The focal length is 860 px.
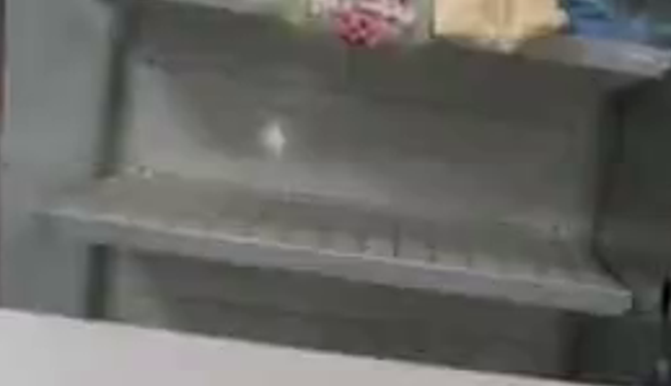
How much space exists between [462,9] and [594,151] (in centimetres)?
50.1

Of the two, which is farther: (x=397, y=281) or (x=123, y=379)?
(x=397, y=281)

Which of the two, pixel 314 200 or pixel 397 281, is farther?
pixel 314 200

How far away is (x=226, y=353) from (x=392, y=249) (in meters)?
0.724

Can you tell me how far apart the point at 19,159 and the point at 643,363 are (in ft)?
3.107

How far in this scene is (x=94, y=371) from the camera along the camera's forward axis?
0.588m

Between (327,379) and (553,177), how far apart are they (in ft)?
3.578

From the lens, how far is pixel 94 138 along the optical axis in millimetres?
1601

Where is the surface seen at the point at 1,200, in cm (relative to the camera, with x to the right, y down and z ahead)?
(-45.2, 1.5, 123.7)

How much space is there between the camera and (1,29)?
1.192 metres

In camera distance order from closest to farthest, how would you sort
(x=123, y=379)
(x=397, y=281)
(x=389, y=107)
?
1. (x=123, y=379)
2. (x=397, y=281)
3. (x=389, y=107)

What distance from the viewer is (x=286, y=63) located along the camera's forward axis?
1630mm

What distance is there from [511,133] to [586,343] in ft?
1.361

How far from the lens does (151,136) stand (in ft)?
5.509

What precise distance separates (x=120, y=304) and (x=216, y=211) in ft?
1.231

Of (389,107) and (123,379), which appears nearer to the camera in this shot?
(123,379)

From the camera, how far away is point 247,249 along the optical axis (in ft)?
4.292

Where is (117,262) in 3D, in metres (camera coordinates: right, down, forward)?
(-0.408, 0.137, 1.688)

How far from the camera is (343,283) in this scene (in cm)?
164.1

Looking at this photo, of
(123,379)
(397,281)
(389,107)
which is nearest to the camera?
(123,379)

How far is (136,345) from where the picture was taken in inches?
25.39

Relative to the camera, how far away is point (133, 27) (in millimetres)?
1654

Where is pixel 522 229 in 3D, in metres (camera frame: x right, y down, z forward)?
(0.357, 0.070, 1.611)
